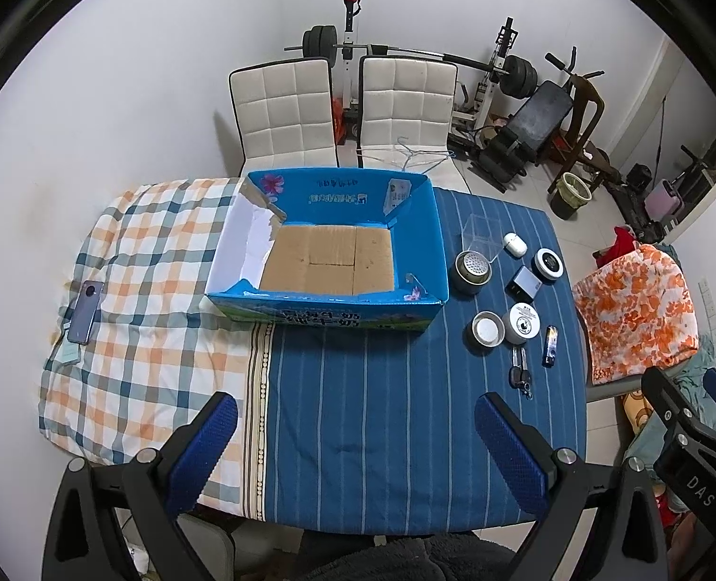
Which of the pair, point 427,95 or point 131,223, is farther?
point 427,95

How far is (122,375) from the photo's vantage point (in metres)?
0.398

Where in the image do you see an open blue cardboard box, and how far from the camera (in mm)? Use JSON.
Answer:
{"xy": [435, 234], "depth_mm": 423}

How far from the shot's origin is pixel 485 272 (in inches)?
18.11

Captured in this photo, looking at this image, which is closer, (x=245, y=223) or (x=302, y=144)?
(x=245, y=223)

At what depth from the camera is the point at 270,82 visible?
862mm

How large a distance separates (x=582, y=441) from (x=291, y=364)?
55.9 cm

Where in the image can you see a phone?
(85,311)

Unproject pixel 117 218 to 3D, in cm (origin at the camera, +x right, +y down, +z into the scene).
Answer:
(-61.9, -19.9, 54.0)

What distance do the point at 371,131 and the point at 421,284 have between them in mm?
928

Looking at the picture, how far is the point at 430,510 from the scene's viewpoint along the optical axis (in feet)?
1.085

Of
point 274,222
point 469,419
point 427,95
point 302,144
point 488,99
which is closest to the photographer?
point 469,419

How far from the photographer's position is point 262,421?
390mm

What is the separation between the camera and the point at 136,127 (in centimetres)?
56.4

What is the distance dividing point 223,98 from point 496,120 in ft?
5.923

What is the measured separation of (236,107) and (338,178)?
2.676ft

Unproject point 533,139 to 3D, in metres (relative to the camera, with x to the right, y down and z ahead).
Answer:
(1.098, -0.972, 1.400)

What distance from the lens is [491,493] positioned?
0.339 meters

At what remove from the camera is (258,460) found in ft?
1.187
